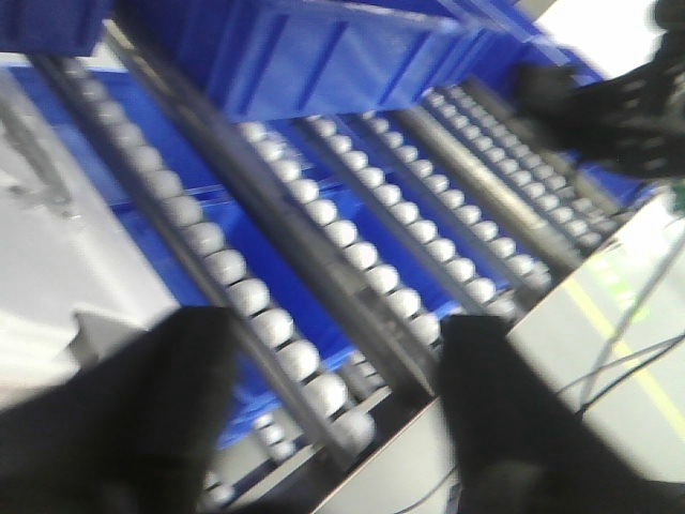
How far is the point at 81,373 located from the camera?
0.09m

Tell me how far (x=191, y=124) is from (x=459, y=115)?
0.59 meters

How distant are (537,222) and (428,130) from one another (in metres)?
0.24

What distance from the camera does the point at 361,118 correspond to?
859 millimetres

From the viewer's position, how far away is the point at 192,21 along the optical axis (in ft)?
2.02

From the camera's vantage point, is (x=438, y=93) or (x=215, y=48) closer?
(x=215, y=48)

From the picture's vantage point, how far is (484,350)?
104 millimetres

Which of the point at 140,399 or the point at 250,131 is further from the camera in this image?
the point at 250,131

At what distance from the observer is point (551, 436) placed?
3.07 inches

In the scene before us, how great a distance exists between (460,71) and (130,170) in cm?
66.3

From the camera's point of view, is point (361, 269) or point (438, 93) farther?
point (438, 93)

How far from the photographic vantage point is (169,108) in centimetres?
63.9

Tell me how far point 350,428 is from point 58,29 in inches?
20.77

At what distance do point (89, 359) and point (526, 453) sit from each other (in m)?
0.37

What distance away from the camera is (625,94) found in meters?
0.35

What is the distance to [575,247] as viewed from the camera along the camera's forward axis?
33.98 inches

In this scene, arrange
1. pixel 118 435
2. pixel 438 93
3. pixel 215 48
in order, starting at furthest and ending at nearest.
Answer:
pixel 438 93
pixel 215 48
pixel 118 435

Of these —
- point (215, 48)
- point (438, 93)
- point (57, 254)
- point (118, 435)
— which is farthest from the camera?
point (438, 93)

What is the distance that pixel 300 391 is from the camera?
0.46 m

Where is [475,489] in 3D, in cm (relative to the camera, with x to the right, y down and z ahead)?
(2.2, 3.8, 7.9)

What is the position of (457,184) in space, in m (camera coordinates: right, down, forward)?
(0.216, -0.081, 0.893)

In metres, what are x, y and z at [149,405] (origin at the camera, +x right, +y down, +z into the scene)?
(-0.030, 0.028, 0.088)
